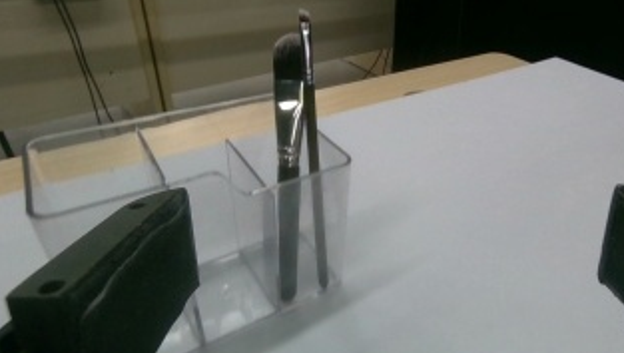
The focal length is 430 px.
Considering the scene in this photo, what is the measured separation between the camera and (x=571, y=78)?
535 millimetres

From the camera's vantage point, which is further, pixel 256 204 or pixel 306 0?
pixel 306 0

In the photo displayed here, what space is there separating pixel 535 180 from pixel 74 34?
1.275 m

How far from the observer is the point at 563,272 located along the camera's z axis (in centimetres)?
26.1

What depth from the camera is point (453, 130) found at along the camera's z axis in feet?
1.359

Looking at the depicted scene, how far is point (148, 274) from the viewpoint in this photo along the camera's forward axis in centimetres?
7.6

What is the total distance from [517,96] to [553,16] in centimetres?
81.1

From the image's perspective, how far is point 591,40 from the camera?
1.013 meters

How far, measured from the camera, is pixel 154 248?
0.078m

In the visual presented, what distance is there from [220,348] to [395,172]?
0.197m

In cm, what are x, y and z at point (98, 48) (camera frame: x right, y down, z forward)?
(-60.2, -36.3, 128.3)

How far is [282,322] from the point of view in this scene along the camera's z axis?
0.233 m

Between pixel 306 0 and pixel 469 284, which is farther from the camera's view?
pixel 306 0

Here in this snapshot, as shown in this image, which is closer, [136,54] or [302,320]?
[302,320]

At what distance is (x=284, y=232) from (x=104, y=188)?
8.3 cm

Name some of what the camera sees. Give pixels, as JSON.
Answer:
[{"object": "clear acrylic organizer", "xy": [226, 230]}]

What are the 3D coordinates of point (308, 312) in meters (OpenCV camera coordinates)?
(-0.002, 0.075, 0.239)

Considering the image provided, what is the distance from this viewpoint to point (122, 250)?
0.071 meters
